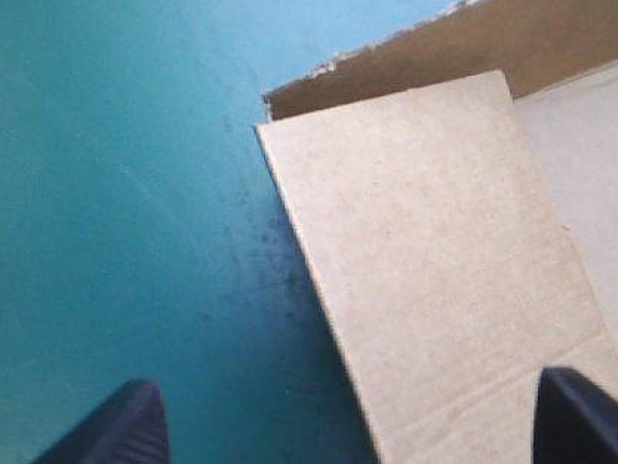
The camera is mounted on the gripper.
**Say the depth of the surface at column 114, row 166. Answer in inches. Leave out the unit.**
12.8

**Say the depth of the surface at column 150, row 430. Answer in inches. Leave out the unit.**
4.3

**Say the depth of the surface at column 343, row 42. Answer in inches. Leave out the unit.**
13.0

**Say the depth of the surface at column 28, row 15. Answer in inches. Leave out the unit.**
13.1

